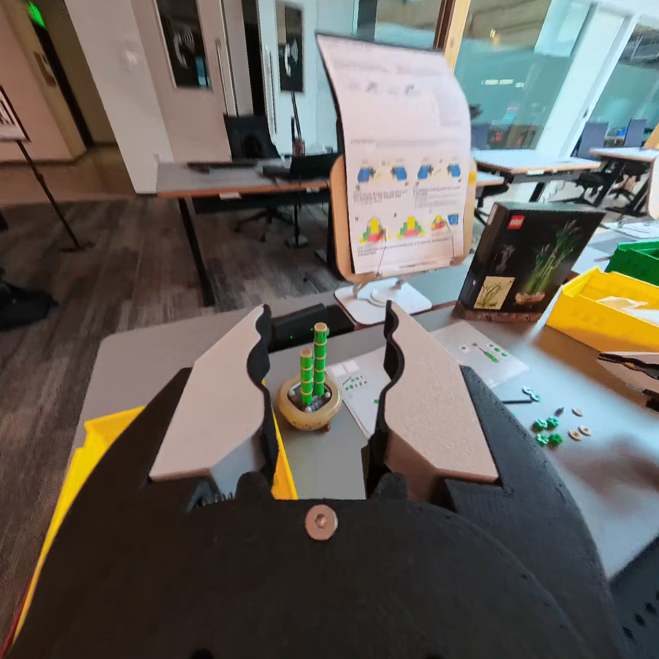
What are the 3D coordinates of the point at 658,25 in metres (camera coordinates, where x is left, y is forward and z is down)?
(-5.440, 4.567, -5.020)

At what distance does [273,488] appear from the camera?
0.371 meters

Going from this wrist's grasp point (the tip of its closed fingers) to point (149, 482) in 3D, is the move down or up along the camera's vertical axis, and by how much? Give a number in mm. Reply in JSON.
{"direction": "down", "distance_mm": 48}

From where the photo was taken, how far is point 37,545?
2.855 ft

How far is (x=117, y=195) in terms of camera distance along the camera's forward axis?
3.726 metres

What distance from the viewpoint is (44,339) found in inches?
62.22

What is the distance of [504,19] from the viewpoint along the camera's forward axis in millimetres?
3819

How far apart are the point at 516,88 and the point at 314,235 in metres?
4.576

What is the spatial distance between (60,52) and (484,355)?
282.80 inches

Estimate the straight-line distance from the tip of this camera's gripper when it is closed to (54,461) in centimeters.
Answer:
149.6

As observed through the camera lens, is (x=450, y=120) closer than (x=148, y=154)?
Yes

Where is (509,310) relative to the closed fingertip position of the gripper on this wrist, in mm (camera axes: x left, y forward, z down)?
(-438, 518, -31)

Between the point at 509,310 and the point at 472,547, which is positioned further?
the point at 509,310

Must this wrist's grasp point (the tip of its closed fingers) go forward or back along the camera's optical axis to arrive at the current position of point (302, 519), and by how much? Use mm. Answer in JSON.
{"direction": "back", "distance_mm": 102}

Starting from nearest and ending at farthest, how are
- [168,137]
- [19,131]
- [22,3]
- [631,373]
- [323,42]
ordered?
1. [631,373]
2. [323,42]
3. [19,131]
4. [168,137]
5. [22,3]

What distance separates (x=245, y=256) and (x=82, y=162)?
4539 mm

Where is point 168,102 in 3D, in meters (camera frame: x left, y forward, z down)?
(1.900, 3.267, -2.679)

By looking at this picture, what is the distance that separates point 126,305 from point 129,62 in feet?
10.052

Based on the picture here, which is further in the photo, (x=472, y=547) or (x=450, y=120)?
(x=450, y=120)

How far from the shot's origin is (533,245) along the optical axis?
57.2 cm

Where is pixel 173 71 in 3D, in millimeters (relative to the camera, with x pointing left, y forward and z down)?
(1750, 3095, -2891)

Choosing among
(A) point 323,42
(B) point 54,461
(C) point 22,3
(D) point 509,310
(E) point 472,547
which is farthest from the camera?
(C) point 22,3

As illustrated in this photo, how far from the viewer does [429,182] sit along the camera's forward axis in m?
0.560

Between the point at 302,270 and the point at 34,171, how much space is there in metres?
2.177

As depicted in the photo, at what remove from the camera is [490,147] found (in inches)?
192.70

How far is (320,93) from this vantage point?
12.695ft

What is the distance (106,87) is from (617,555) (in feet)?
15.960
